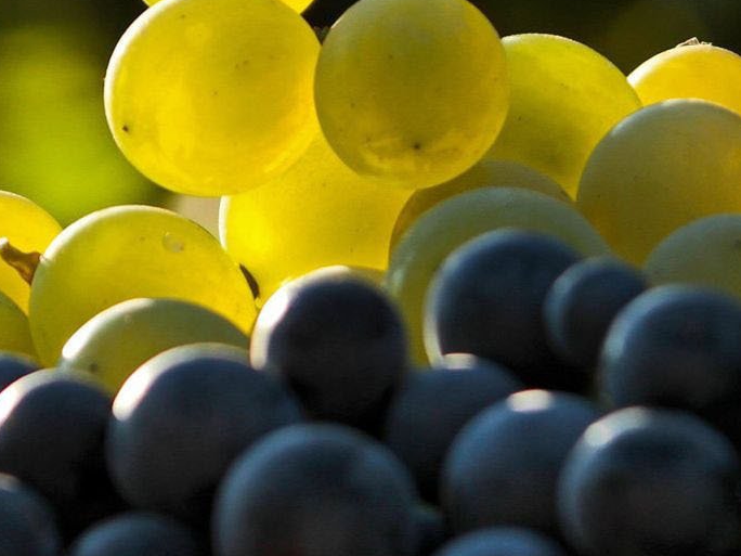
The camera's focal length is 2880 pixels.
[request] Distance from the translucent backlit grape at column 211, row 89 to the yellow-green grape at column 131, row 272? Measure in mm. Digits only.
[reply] 20
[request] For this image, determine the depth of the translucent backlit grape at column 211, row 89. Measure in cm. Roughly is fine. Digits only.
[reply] 25
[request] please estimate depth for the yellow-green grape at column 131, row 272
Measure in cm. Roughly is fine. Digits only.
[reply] 24
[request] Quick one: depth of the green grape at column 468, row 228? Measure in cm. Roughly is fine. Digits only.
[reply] 23
